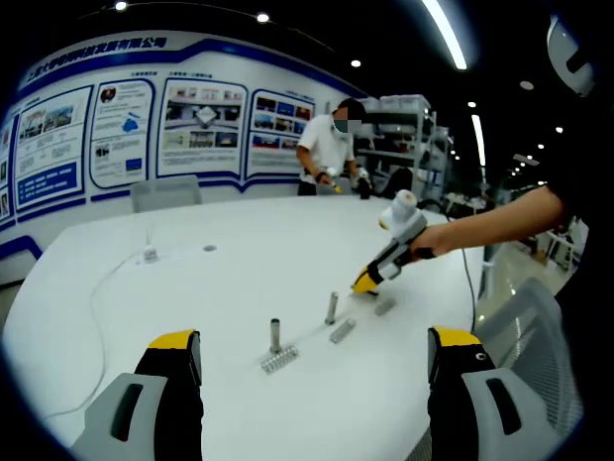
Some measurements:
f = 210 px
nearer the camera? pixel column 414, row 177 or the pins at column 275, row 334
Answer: The pins at column 275, row 334, it seems.
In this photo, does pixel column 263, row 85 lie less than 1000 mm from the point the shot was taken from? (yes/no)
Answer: no
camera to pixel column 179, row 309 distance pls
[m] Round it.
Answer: Looks like 0.29 m.
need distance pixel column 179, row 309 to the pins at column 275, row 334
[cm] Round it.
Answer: Close to 19 cm.
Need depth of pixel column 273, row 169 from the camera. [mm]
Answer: I'd estimate 2500 mm.
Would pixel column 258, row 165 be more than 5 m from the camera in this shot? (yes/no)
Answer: no
